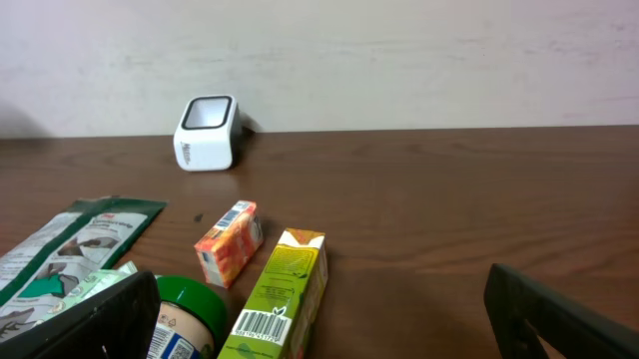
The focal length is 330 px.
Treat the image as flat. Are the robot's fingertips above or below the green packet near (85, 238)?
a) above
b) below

b)

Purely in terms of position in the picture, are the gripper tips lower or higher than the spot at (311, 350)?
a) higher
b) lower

a)

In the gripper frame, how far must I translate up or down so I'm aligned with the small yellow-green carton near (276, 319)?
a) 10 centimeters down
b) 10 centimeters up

a)

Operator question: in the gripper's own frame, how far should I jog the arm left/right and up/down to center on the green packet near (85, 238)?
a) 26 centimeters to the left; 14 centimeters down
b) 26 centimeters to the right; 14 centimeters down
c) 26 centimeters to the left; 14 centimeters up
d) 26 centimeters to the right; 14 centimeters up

a)

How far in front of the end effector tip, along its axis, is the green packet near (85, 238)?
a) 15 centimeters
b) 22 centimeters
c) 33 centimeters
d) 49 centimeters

b)

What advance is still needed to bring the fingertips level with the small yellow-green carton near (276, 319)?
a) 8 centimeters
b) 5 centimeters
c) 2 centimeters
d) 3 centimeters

a)

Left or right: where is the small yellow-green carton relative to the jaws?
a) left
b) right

a)

